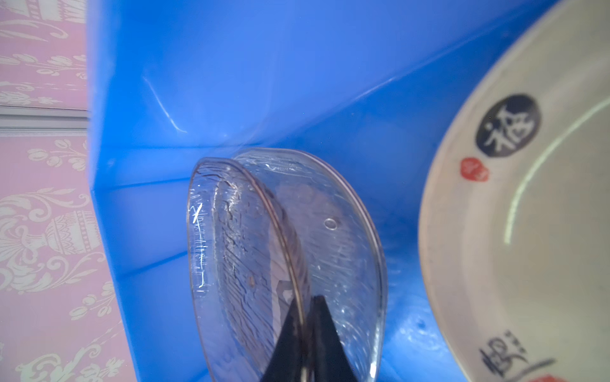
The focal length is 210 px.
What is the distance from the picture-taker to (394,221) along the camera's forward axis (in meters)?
0.105

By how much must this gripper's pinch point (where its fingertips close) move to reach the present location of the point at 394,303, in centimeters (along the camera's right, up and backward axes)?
(4.6, -0.7, -1.7)

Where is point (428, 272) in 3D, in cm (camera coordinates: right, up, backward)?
(4.5, -3.0, -8.0)

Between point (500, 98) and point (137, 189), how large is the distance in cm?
21.9

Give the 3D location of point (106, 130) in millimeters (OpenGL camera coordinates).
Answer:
(-76, 19, -81)

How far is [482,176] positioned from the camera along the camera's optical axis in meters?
0.072

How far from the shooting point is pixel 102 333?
1.459ft

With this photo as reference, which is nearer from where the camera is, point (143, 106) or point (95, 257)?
point (143, 106)

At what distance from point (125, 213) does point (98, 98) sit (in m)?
0.132

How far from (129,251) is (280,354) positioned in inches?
6.25

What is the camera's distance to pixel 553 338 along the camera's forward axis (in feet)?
0.228

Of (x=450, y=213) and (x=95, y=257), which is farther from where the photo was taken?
(x=95, y=257)

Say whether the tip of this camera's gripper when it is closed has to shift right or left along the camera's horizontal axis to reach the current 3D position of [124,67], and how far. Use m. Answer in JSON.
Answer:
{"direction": "left", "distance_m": 0.045}

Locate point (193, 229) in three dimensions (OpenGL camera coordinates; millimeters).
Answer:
(-87, -32, -165)

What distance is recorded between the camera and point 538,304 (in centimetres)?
7.1

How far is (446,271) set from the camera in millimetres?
79

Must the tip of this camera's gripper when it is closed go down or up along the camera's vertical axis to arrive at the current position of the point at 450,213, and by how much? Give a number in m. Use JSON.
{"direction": "up", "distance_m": 0.041}

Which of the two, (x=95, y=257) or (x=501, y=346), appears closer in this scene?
(x=501, y=346)

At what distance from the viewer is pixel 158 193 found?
0.177 m

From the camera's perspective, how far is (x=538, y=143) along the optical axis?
0.065 m

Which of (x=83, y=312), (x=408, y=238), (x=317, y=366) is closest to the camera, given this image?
(x=317, y=366)

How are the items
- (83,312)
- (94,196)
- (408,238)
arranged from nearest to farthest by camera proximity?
1. (408,238)
2. (94,196)
3. (83,312)

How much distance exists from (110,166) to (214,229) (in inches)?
2.73

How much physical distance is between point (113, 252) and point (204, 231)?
0.212ft

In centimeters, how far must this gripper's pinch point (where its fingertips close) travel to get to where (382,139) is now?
8.0

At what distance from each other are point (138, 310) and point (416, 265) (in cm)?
19.3

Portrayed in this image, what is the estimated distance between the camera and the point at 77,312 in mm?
423
